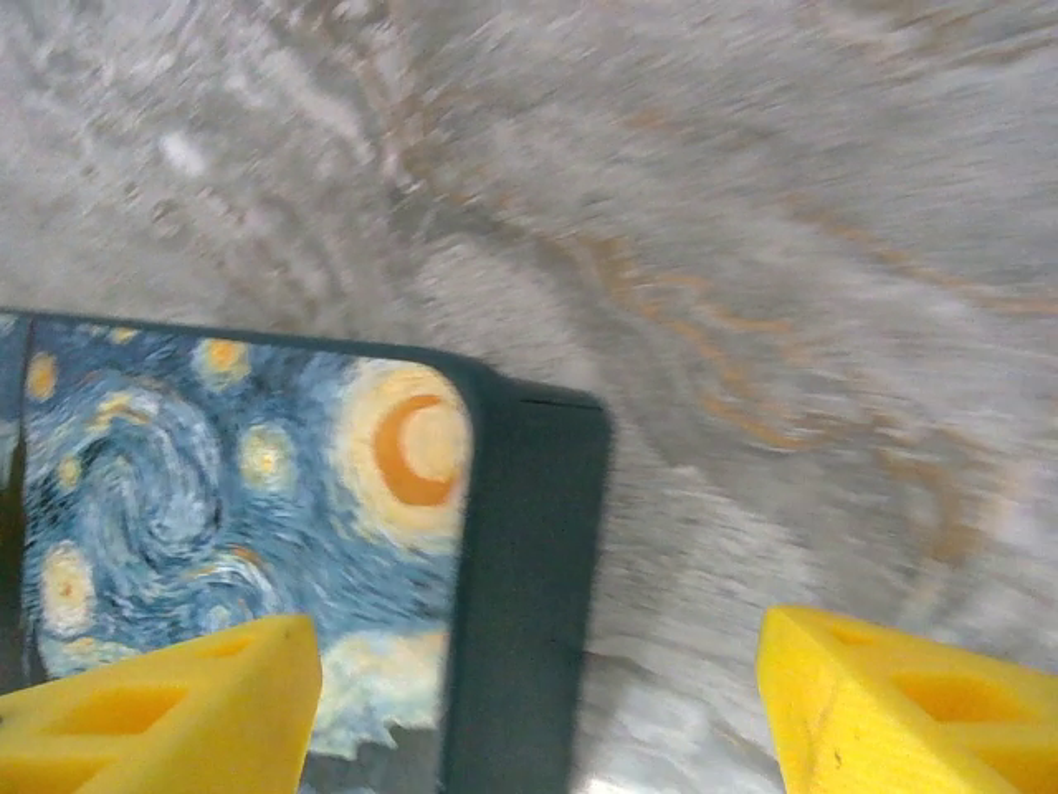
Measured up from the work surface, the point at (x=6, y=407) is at 8 centimeters.
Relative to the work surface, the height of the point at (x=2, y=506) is 7 centimeters.
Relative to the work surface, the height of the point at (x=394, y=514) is 8 centimeters.
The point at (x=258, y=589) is 7 centimeters above the work surface.
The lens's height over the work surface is 17 centimeters.
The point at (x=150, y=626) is 7 centimeters above the work surface.
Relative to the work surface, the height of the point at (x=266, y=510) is 8 centimeters.
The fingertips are 8 centimeters off the work surface.
